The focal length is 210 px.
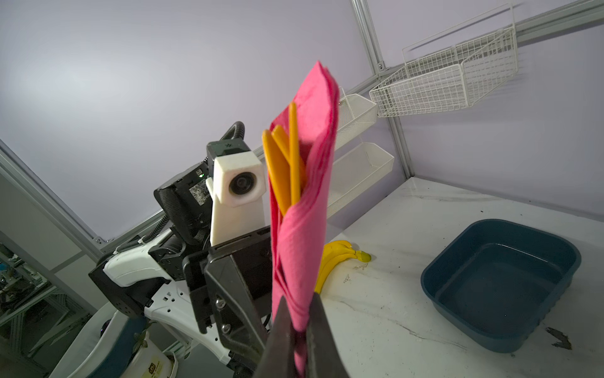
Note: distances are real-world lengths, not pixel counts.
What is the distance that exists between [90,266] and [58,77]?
2.011ft

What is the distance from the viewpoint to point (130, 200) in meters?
0.596

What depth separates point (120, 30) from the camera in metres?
0.516

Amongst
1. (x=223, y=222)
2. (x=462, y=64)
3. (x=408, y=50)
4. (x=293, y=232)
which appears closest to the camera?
(x=293, y=232)

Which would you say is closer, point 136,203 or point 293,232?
point 293,232

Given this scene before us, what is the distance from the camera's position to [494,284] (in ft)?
1.415

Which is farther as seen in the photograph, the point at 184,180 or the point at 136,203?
the point at 136,203

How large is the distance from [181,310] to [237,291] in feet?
1.248

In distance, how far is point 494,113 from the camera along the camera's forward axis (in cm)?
53.5

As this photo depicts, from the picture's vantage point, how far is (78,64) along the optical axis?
50.4 cm

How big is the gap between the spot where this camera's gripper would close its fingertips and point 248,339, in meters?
0.081

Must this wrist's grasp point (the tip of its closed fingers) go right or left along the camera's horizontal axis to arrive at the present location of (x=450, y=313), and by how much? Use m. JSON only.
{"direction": "right", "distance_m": 0.274}

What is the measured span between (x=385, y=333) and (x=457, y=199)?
1.467 ft

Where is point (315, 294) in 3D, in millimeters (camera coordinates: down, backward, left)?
(44, -88, -7)

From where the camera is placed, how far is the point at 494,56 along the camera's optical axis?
0.461 metres

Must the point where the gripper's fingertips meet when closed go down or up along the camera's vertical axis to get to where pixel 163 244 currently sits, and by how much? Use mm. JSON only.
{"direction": "down", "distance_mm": 28}

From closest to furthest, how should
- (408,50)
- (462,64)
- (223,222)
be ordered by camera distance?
(223,222) → (462,64) → (408,50)

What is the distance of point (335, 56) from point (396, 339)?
2.465ft

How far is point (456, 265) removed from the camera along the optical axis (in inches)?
19.06

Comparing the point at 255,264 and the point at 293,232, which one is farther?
the point at 255,264

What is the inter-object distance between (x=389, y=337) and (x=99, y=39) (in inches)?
36.29

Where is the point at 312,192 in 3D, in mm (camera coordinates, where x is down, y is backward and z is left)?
(3, -71, -5)

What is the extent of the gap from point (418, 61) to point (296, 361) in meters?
0.761

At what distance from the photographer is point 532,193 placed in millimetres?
550

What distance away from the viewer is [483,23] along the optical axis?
1.501 ft

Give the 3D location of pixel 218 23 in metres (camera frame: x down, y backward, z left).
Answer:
(-0.409, -0.581, 0.219)

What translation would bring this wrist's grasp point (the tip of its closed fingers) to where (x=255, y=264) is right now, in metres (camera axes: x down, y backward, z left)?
(0.017, -0.091, 0.036)
